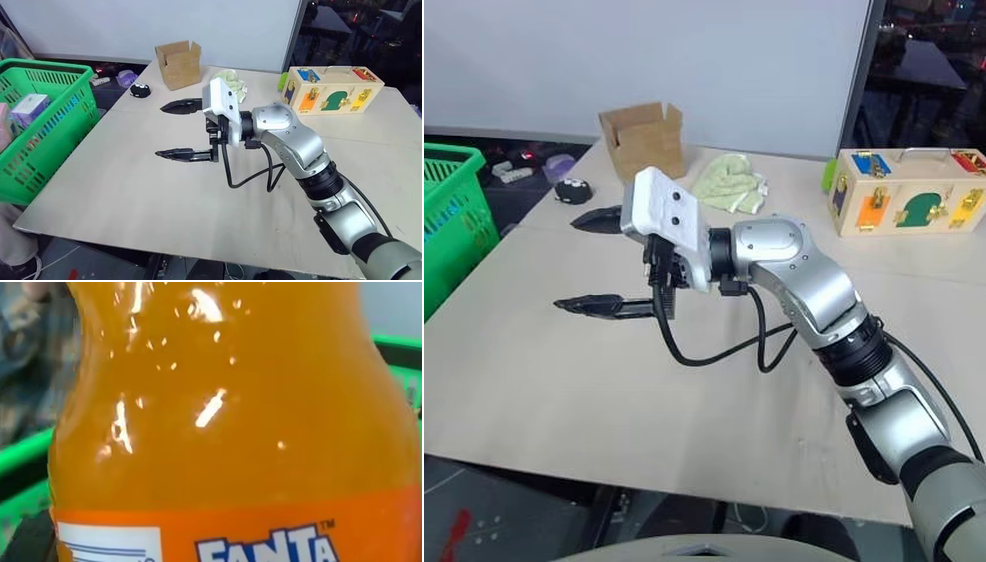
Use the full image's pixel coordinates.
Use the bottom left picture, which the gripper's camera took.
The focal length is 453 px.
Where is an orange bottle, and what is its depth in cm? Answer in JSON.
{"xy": [237, 436], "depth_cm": 6.0}
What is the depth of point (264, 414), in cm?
6.1
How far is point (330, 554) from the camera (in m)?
0.060
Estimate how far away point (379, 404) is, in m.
0.067
